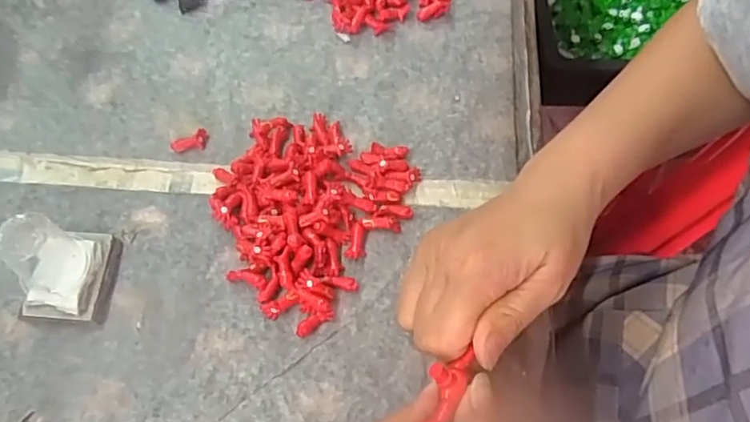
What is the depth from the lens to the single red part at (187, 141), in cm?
36.1
